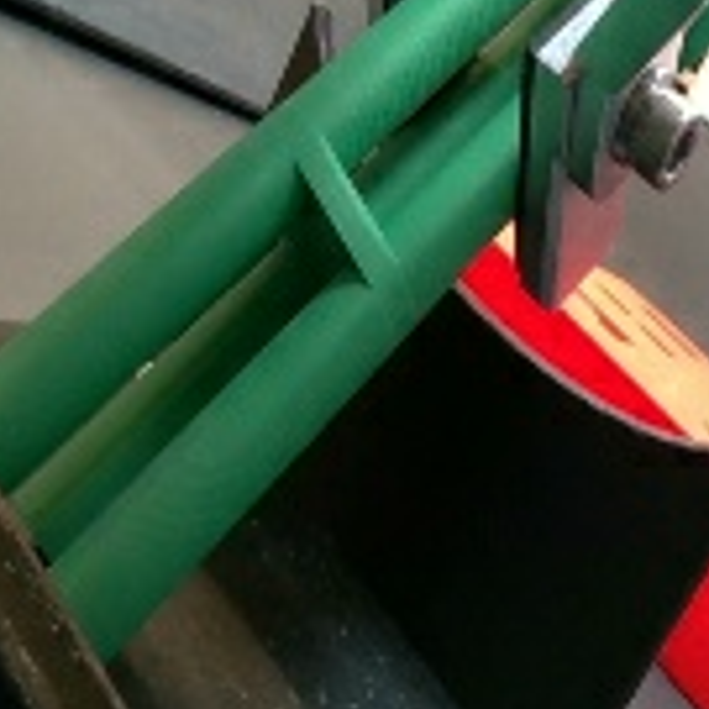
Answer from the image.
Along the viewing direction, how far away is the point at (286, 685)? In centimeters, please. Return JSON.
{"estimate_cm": 13.9}
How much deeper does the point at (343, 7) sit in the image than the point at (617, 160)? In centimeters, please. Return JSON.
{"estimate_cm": 40.9}
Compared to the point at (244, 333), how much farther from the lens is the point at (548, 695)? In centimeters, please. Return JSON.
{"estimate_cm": 3.0}
